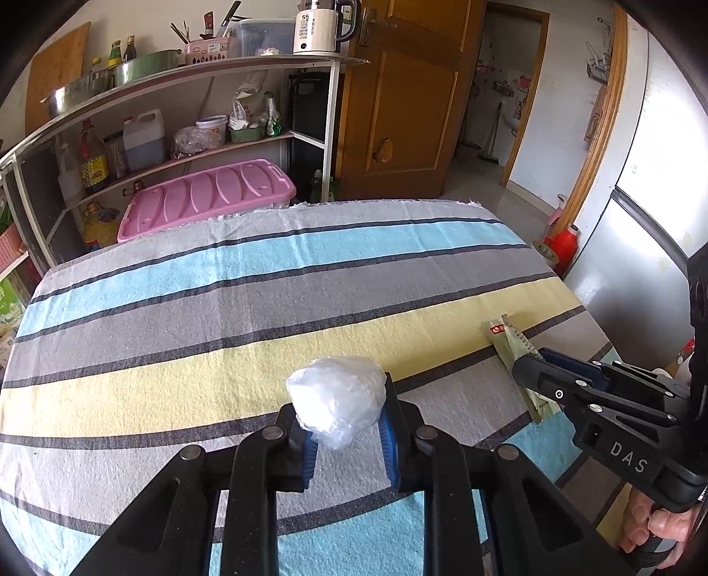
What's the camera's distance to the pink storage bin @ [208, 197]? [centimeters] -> 65.0
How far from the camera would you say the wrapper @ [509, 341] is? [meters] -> 0.153
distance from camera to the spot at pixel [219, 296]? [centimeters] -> 17.1
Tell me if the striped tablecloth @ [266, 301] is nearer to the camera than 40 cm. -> Yes.
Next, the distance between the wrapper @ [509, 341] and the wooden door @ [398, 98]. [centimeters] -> 119.2
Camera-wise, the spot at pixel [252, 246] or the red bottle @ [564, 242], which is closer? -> spot at pixel [252, 246]
